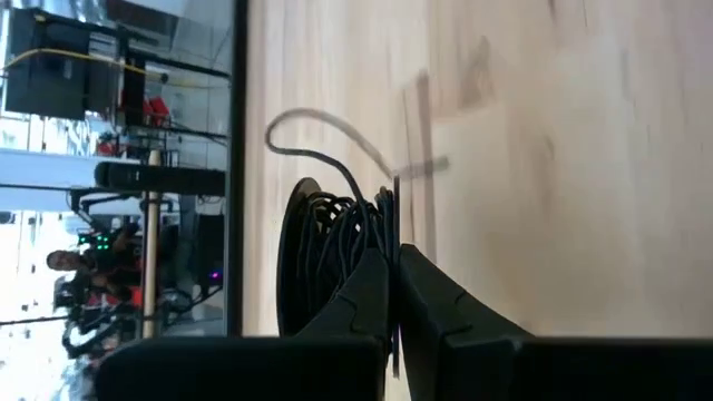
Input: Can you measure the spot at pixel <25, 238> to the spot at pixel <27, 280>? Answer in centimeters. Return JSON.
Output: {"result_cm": 34.0}
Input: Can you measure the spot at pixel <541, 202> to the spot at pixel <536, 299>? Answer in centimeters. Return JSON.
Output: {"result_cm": 4.0}
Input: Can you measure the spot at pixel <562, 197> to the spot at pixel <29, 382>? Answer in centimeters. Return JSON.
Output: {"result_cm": 417.5}
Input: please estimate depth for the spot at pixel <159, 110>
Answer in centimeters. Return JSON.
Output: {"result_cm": 255.5}
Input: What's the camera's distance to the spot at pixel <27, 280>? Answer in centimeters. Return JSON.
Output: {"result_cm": 293.5}
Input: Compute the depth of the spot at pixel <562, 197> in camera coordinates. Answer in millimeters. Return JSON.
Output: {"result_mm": 138}
